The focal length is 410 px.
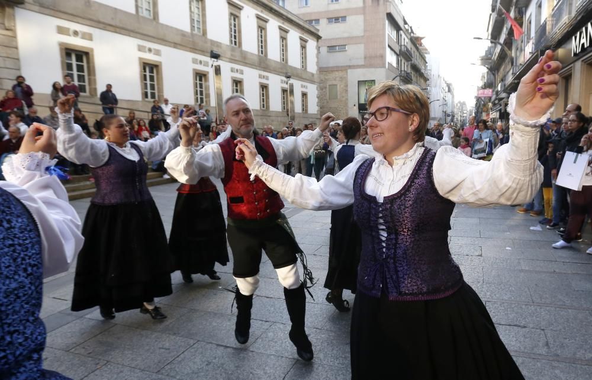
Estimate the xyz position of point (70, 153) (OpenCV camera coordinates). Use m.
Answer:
(-1.93, -0.32, 3.54)

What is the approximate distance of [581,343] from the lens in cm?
315

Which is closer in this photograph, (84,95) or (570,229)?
(570,229)

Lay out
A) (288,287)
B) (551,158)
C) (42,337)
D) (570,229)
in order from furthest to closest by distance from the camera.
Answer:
(551,158) > (570,229) > (288,287) > (42,337)

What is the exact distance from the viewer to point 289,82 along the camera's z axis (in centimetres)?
3002

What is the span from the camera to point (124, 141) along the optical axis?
393cm

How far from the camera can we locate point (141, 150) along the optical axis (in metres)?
4.12

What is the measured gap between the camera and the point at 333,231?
4.11 m

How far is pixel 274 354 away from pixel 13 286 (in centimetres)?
238

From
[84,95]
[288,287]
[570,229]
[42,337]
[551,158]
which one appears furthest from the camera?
[84,95]

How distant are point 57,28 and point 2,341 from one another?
1584 centimetres

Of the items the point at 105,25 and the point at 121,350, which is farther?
the point at 105,25

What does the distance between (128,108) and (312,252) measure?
1300cm

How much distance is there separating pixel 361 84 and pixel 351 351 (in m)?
41.4

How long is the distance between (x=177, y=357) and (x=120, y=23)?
16.4m

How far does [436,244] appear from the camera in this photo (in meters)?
1.92

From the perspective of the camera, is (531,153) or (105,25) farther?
(105,25)

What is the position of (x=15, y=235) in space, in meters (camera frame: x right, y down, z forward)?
(-0.76, 0.12, 1.13)

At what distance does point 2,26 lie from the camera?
12180 millimetres

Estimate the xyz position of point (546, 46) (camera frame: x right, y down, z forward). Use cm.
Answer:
(940, -540, 1557)

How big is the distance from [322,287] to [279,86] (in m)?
25.7

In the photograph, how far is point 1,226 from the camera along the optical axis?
43.3 inches

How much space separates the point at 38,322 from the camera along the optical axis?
1.15 meters
